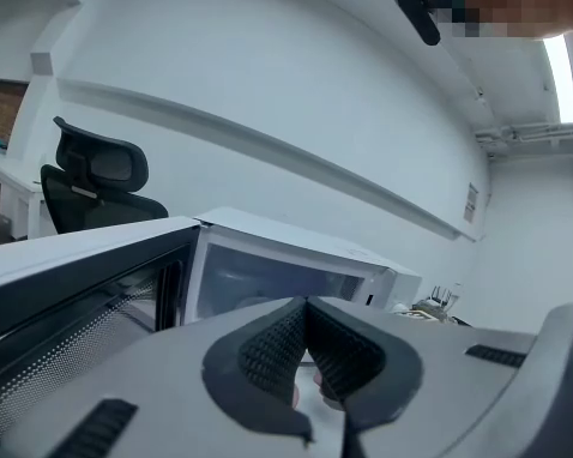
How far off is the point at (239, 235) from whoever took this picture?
about 262 millimeters
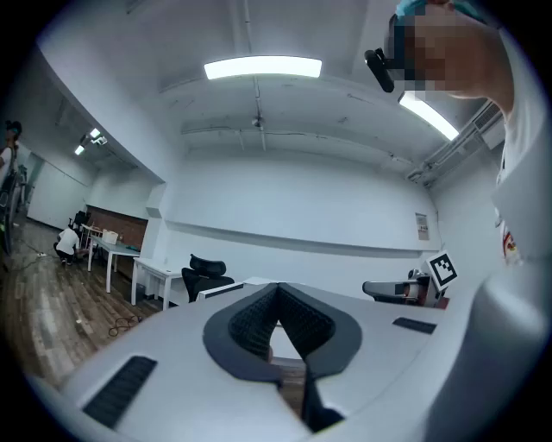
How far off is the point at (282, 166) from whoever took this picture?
about 2142 millimeters
